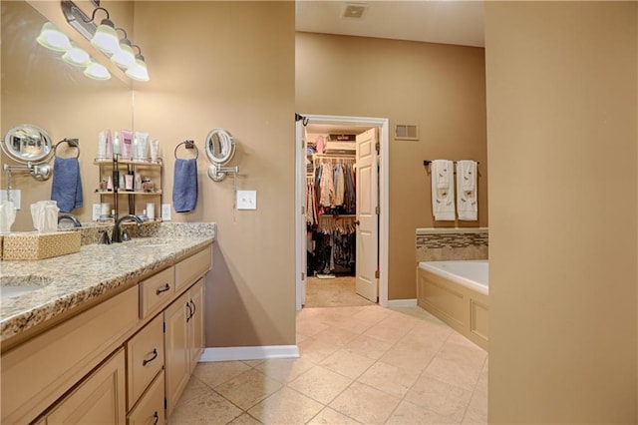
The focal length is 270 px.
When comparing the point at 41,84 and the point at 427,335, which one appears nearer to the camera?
the point at 41,84

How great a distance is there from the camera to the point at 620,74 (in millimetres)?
574

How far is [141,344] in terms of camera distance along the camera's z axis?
1029mm

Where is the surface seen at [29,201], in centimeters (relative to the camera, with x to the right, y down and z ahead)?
(-128, -5, 122)

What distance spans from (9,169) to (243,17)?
5.60 feet

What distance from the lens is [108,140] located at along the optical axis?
1723 mm

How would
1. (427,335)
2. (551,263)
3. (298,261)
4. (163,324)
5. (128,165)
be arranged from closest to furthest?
(551,263)
(163,324)
(128,165)
(427,335)
(298,261)

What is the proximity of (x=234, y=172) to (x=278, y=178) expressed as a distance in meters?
0.32

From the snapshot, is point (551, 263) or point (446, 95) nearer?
point (551, 263)

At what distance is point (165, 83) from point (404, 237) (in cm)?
274

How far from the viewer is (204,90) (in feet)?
6.64

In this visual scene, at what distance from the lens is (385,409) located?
150 cm

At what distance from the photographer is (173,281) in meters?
1.32

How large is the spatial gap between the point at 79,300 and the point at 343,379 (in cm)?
160

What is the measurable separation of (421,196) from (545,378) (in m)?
2.64

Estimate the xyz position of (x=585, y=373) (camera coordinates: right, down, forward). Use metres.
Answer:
(0.63, 0.38, 0.65)

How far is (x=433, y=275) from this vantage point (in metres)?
2.93

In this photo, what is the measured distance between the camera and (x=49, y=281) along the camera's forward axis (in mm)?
812

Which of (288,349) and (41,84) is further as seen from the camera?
(288,349)

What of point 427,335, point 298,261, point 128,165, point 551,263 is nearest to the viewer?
point 551,263

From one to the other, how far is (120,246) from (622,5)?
2027mm

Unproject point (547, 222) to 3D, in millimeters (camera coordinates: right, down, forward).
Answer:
(630, 29, 755)

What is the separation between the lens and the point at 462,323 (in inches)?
97.0
